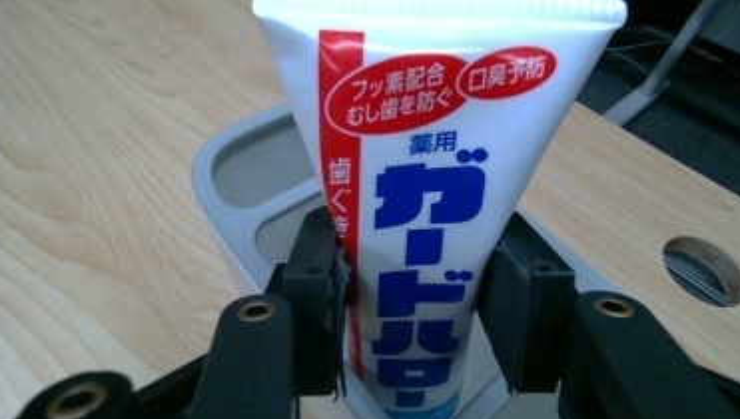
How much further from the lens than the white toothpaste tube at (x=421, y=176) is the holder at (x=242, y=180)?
0.073m
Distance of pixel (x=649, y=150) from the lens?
0.330m
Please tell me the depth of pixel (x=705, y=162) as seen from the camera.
1.302m
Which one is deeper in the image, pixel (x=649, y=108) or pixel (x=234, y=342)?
pixel (x=649, y=108)
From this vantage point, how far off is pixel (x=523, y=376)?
0.077m
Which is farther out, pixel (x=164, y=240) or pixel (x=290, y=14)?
pixel (x=164, y=240)
